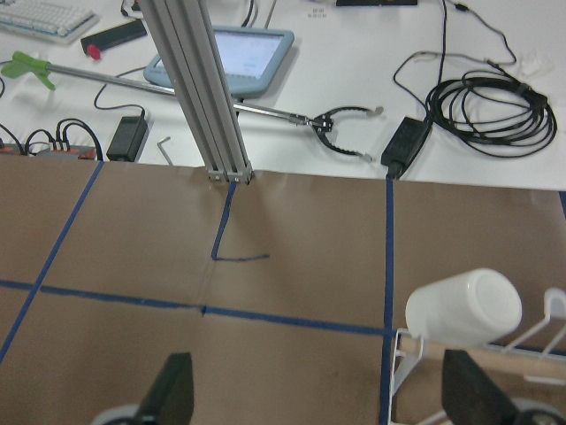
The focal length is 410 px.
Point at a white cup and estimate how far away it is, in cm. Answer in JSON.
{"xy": [469, 309], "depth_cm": 35.3}
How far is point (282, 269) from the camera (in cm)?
55.7
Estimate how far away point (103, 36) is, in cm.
103.7
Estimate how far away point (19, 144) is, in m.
0.788
